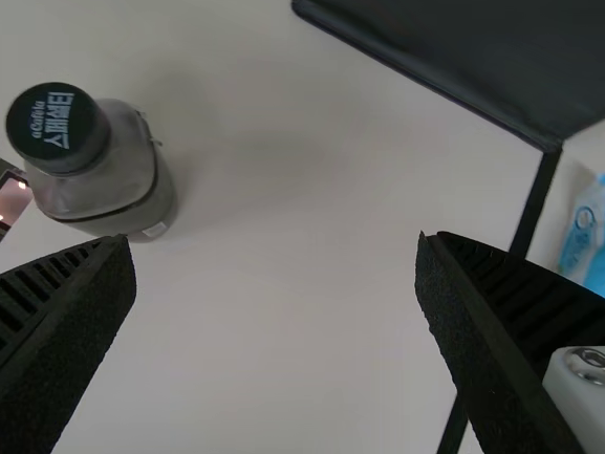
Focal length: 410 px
* **3D dist the spot at (251, 36) to the spot at (251, 170):** 0.131 m
* **Distance (the spot at (289, 383), the spot at (347, 404)):** 0.050 m
* **depth reading for the spot at (347, 404):** 0.332 m
* **range offset the spot at (251, 36) behind the spot at (167, 449):** 0.072 m
* **3D dist the spot at (188, 374) to the spot at (167, 449):** 0.054 m
* **the spot at (518, 298) compared to the spot at (289, 383), nearer:** the spot at (518, 298)
